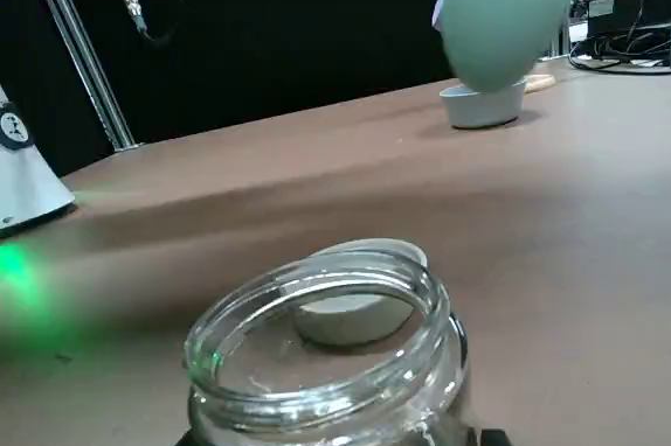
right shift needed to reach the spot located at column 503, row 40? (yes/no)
yes

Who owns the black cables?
I can't tell who owns the cables from the photo.

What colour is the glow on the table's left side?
bright green

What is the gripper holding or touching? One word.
jar

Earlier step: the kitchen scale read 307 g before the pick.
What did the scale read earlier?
307 g

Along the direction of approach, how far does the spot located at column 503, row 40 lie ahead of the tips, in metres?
0.247 m

